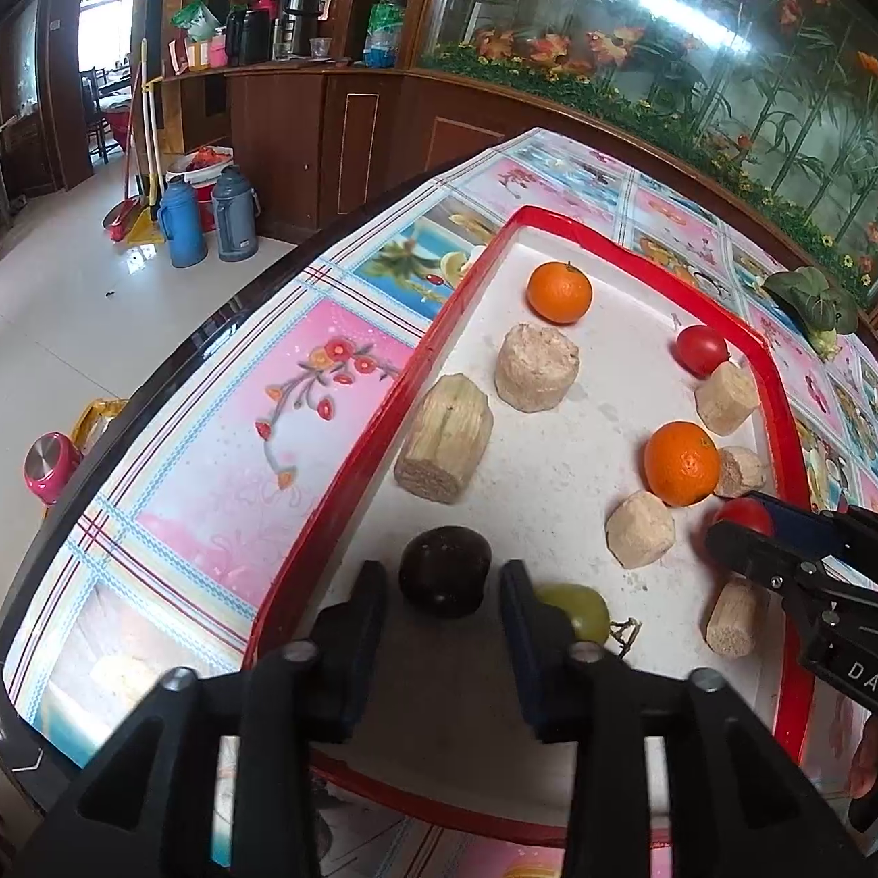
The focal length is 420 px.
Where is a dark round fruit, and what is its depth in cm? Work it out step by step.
Position in the image: (444, 568)
Opposite edges: (433, 614), (454, 526)
Apparent span = sqrt((454 - 433)**2 + (614 - 526)**2) = 90 px
Actual span ~ 2.6 cm
Distance from the camera = focal length * actual span / apparent span = 420 * 2.6 / 90 = 12.1 cm
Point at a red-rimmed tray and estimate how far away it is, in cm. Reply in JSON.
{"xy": [336, 529], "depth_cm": 11.8}
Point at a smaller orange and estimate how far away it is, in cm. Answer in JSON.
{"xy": [560, 291], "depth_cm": 18.9}
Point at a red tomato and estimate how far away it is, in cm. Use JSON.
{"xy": [700, 346], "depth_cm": 19.9}
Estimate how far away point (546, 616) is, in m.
0.091
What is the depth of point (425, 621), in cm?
12.3
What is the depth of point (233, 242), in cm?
119.8
